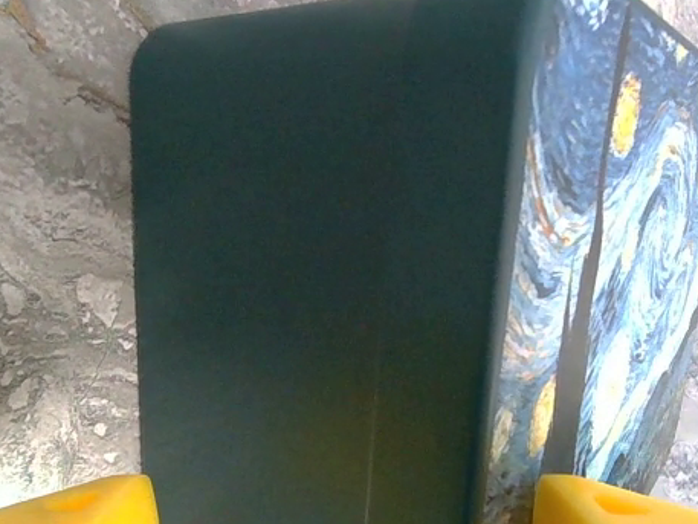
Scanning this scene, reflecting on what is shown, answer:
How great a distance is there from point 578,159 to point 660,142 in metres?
0.042

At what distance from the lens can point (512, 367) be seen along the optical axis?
73 mm

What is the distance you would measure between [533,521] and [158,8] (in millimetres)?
109

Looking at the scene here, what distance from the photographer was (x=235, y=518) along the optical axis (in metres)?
0.100

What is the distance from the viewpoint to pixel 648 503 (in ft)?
0.256

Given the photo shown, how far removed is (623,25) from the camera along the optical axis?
0.084m

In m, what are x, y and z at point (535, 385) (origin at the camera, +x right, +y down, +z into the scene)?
(0.025, 0.017, 0.082)

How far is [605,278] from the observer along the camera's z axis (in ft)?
0.324

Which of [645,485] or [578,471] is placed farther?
[645,485]

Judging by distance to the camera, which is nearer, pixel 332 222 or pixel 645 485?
pixel 332 222

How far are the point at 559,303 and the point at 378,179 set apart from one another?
31 millimetres

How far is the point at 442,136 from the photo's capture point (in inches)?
2.72

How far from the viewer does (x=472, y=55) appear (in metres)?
0.066

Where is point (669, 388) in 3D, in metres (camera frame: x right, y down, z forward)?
(0.092, 0.037, 0.172)

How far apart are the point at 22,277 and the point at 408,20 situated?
74mm

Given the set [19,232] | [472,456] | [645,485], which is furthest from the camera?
[645,485]

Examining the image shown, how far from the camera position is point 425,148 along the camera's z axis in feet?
0.231

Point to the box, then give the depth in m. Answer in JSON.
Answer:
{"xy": [312, 298], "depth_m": 0.084}
